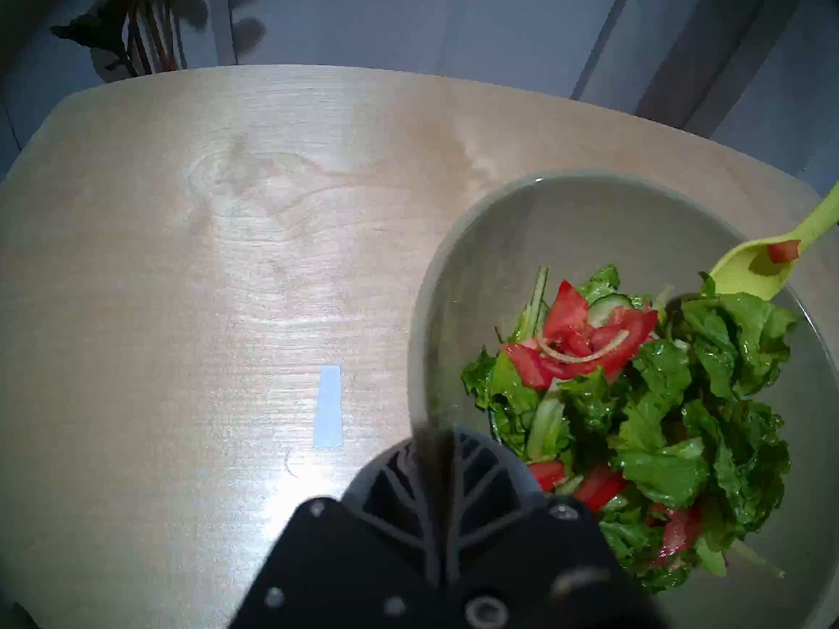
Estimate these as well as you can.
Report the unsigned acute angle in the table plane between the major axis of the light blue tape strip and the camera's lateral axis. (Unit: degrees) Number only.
86

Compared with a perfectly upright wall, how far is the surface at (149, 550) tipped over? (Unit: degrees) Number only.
90

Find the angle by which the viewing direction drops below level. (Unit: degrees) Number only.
59

